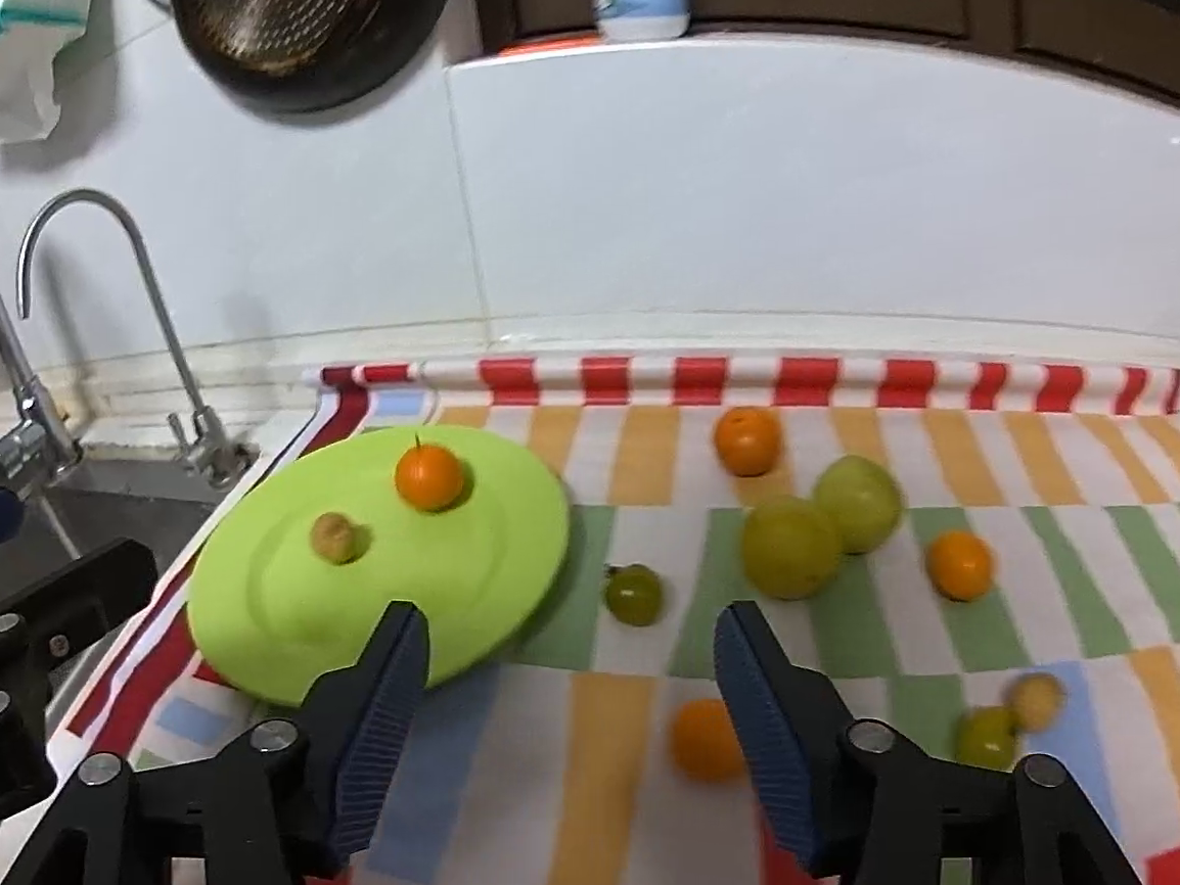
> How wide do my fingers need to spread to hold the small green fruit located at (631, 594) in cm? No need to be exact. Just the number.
3
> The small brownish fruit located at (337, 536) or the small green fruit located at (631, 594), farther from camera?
small brownish fruit
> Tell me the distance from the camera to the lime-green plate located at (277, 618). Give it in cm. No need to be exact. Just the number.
30
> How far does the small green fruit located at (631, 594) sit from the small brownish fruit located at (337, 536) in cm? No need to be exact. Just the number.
16
